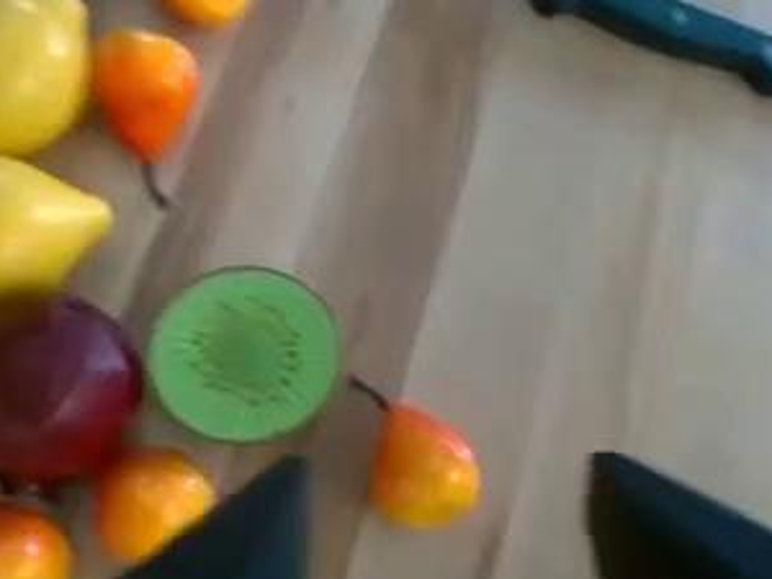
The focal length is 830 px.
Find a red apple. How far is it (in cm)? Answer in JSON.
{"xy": [45, 387], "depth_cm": 19.9}
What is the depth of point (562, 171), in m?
0.29
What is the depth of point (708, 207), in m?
0.30
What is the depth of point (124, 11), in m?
0.27
